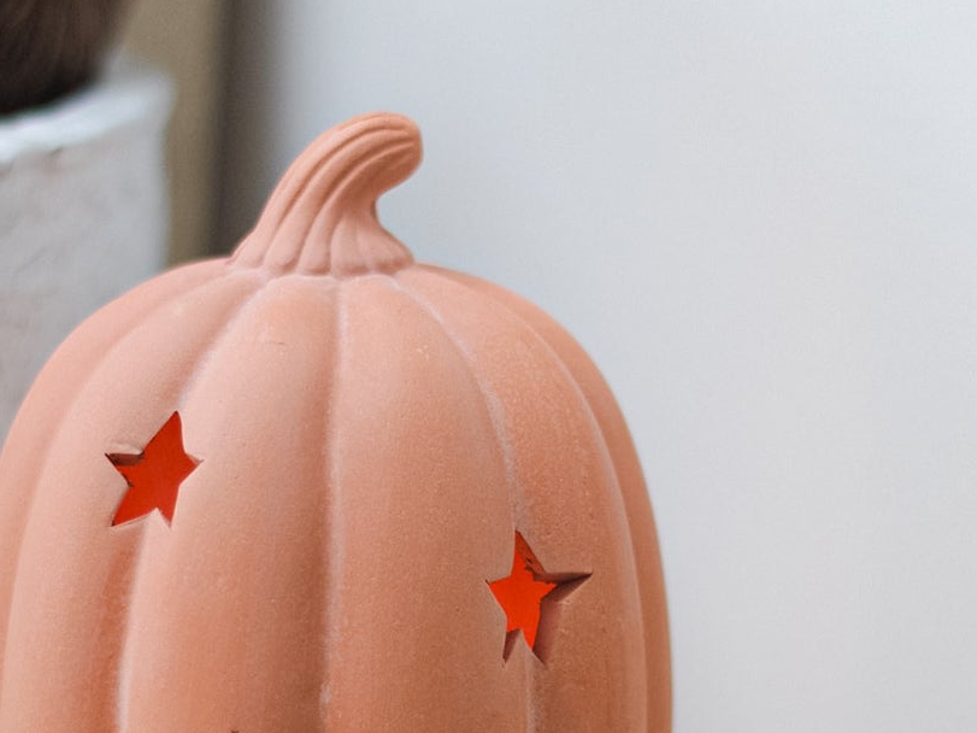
**Question:** check: width of the pumpkin stem at (336, 201) < 1.6 centimetres?
**Answer:** no

**Question:** i need the depth for the pumpkin stem at (336, 201)
**Answer:** 55.0 centimetres

